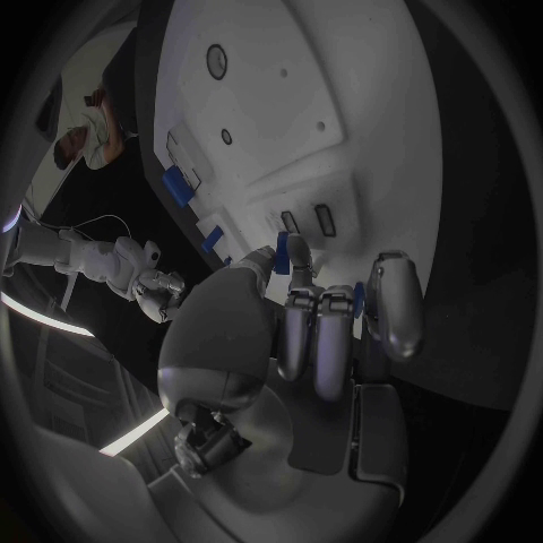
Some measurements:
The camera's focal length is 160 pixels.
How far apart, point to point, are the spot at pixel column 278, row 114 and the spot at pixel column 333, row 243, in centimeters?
8.5 cm.
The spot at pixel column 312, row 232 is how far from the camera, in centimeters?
12.5 cm.
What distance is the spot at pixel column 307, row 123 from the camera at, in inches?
2.7 in.
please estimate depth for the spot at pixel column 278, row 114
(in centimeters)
7.3 cm.
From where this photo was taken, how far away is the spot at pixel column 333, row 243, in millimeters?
118 mm.
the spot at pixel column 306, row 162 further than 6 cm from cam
Yes.
